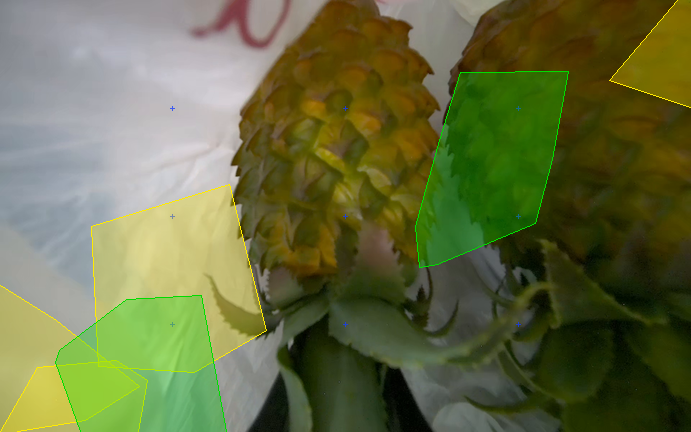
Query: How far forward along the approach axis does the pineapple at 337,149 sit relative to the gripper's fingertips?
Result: 0.3 inches
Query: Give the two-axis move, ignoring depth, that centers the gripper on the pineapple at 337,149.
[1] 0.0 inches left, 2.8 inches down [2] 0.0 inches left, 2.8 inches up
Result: [2]
